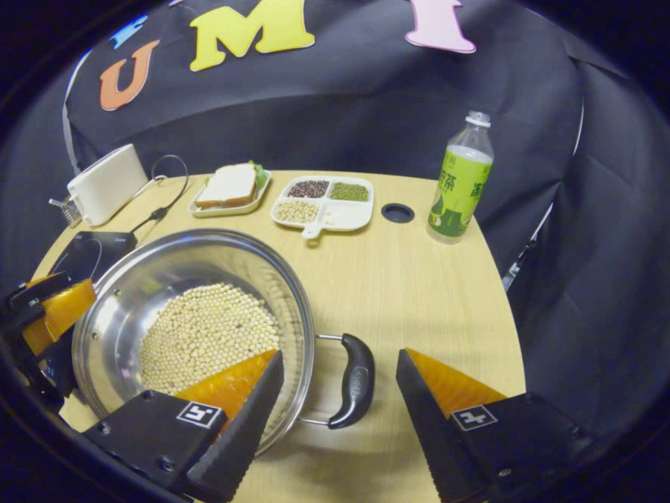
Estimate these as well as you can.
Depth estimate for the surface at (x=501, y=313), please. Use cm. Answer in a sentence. The picture puts the surface at (x=501, y=313) at a depth of 24.4 cm.
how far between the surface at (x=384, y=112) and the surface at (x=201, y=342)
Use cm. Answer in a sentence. The real-world distance between the surface at (x=384, y=112) and the surface at (x=201, y=342) is approximately 62.6 cm.
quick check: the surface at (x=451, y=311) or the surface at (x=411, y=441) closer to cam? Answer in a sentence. Comparing the surface at (x=451, y=311) with the surface at (x=411, y=441), the nearer to the camera is the surface at (x=411, y=441).
